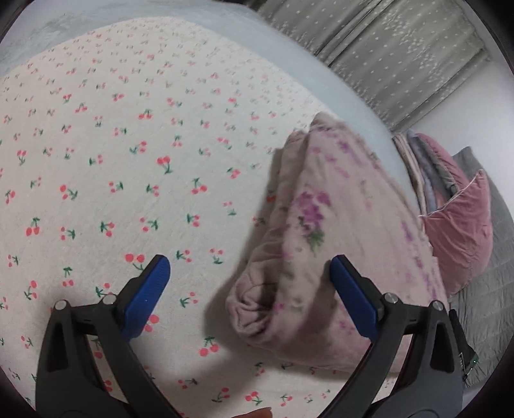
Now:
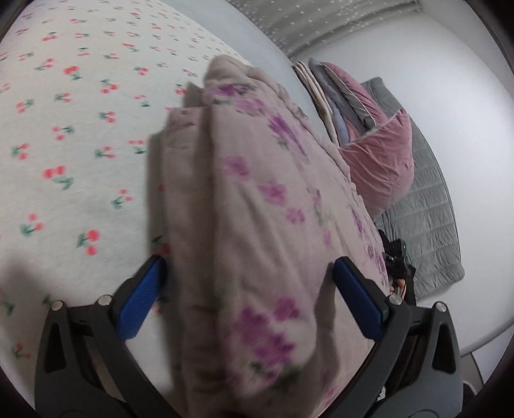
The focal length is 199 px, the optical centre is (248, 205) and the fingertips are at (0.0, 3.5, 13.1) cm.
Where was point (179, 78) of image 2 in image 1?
[295, 126]
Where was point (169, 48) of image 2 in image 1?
[288, 105]
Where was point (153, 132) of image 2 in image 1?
[278, 148]
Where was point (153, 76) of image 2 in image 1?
[279, 119]
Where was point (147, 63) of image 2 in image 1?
[274, 111]
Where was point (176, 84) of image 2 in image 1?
[293, 129]
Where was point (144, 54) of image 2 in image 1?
[272, 105]
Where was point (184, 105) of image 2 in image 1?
[297, 134]
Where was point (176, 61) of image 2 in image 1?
[292, 114]
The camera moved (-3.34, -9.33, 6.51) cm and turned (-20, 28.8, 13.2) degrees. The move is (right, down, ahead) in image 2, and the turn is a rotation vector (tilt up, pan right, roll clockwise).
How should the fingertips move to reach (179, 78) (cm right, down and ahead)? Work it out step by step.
Same point in image 1: (295, 126)
Lens distortion: too large to triangulate
Depth by eye ≈ 15.8 cm
Right of the camera ≈ -6.8 cm
Down from the camera ≈ -12.6 cm
From the fingertips = (right, down, depth) - fingertips = (-6.8, -12.6, 15.8) - (0.0, 3.5, 13.1) = (-6.8, -16.1, 2.7) cm
Would closing now pinch that exact spot? no
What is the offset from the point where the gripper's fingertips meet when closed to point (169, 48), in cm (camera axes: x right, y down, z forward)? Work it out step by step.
Same point in image 1: (288, 105)
Lens distortion: too large to triangulate
Depth by eye ≈ 15.9 cm
Right of the camera ≈ -9.0 cm
Down from the camera ≈ -17.9 cm
From the fingertips = (right, down, depth) - fingertips = (-9.0, -17.9, 15.9) - (0.0, 3.5, 13.1) = (-9.0, -21.4, 2.8) cm
Would closing now pinch that exact spot? no
